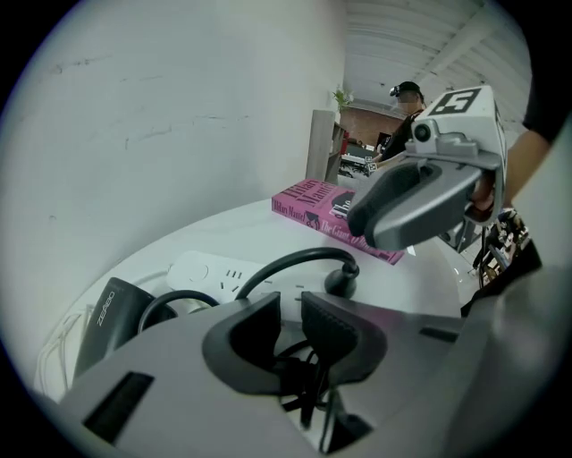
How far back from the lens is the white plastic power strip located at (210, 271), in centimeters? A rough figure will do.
12 centimeters
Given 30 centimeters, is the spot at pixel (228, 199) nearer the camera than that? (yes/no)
no
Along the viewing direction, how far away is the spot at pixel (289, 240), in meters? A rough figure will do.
0.21 meters
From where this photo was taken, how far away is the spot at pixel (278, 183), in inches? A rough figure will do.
24 inches
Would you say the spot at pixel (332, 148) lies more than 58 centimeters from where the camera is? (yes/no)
yes
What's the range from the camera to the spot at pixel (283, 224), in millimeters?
242 millimeters
